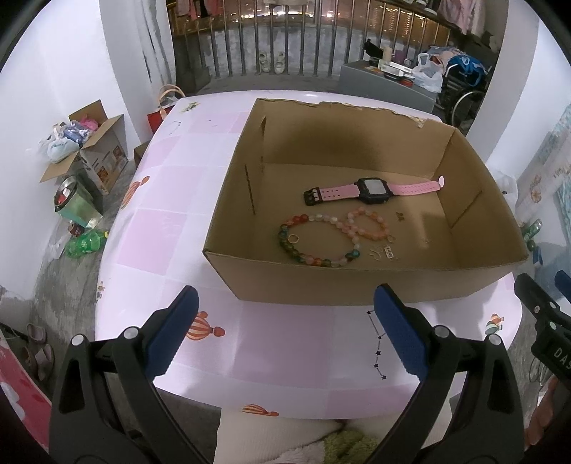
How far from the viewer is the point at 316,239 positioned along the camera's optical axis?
25.2 cm

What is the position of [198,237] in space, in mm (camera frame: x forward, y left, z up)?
(255, 108, -12)

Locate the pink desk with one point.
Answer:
[171, 228]

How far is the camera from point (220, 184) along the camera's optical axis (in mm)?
306

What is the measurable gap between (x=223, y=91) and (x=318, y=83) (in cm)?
83.9

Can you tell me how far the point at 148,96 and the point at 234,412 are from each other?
141.3 cm

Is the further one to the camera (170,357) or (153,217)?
(153,217)

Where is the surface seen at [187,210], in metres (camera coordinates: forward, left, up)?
(0.280, 0.136, 0.024)

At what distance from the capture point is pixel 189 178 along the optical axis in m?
0.32

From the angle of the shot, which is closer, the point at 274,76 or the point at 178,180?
the point at 178,180

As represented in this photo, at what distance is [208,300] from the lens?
21.3cm

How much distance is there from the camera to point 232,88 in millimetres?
1582

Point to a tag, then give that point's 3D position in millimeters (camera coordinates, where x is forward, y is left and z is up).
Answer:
(390, 253), at (239, -123, -31)

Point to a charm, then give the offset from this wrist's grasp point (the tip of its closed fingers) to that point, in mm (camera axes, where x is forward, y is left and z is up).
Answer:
(399, 215), offset (140, -154, 52)

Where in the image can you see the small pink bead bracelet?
(368,225)

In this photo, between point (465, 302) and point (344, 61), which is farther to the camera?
point (344, 61)

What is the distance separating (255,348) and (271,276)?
9.8 centimetres

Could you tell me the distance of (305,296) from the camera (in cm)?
18.0

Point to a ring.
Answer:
(292,238)

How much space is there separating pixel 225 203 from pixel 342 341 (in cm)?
16.8

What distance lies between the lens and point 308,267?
12.5 cm

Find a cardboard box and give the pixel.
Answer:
[357, 289]

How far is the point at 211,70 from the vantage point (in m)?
1.72
